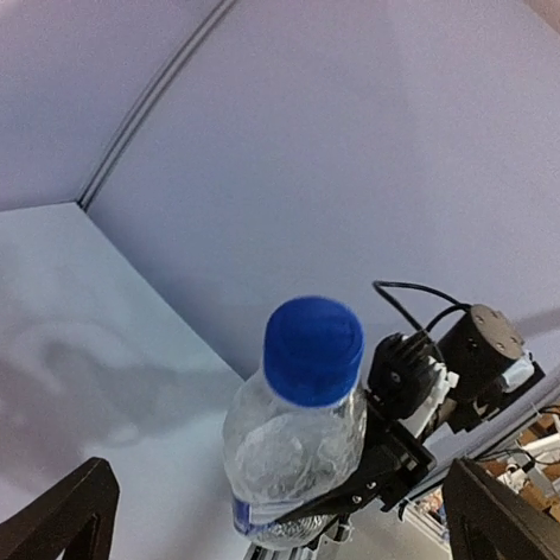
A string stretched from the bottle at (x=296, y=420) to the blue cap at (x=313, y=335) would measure 3.7 cm.
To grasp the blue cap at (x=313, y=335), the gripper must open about 3.0 cm.
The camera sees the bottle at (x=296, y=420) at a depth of 13.5 cm.
